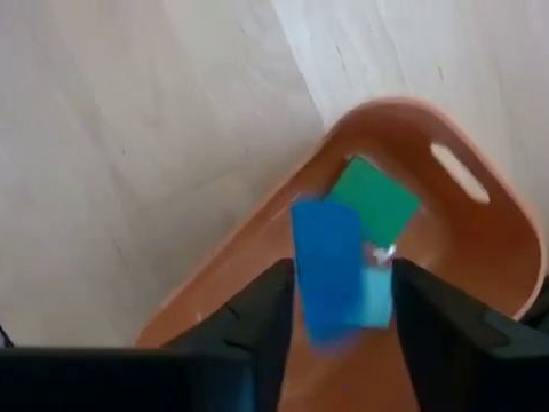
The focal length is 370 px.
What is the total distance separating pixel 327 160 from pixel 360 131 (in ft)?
0.073

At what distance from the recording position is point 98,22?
0.174m

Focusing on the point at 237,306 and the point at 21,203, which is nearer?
the point at 237,306

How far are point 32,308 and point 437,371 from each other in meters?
0.193

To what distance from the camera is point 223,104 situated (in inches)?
7.09

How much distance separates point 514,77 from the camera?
0.181 meters

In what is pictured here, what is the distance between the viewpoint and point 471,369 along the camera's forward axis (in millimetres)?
58

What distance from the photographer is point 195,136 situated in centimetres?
18.2

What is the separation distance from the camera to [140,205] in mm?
186

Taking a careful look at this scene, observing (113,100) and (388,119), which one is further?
(113,100)

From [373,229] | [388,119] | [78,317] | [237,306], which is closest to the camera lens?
[237,306]

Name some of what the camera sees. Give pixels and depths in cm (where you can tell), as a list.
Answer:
- blue block (328, 271)
- orange bin (511, 245): 14.8 cm

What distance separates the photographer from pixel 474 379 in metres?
0.058

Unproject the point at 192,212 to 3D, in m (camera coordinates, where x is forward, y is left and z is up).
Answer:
(0.187, 0.040, -0.003)

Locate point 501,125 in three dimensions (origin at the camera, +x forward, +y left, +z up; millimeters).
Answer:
(184, -120, 43)

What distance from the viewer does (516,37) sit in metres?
0.178

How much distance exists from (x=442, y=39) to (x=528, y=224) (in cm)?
10.2

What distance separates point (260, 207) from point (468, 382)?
0.407ft
